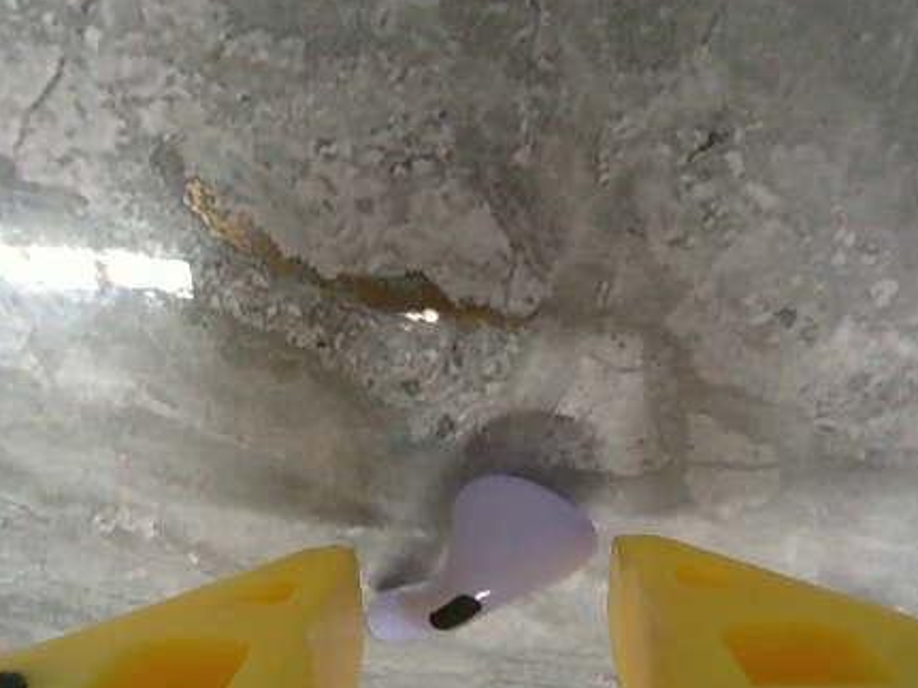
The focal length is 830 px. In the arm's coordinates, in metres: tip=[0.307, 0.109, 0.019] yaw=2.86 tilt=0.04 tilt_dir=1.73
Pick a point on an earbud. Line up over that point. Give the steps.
Earbud: pixel (522, 539)
Going straight down, the gripper lands at: (485, 579)
Offset right in the image ~ 0.004 m
Offset up in the image ~ 0.003 m
Image right, in the arm's axes = (cos(yaw), sin(yaw)) = (cos(2.86), sin(2.86)) = (-0.961, 0.278)
Image up, in the arm's axes = (-sin(yaw), cos(yaw)) = (-0.278, -0.961)
Move = offset right * image right + offset up * image up = 0.004 * (-0.961, 0.278) + 0.003 * (-0.278, -0.961) = (-0.005, -0.002) m
Goal = tip + move = (0.307, 0.109) + (-0.005, -0.002) = (0.302, 0.107) m
Distance to move = sqrt((-0.005)**2 + (-0.002)**2) = 0.005 m
Lined up to begin with (within 0.02 m)? 0.005 < 0.02, so yes
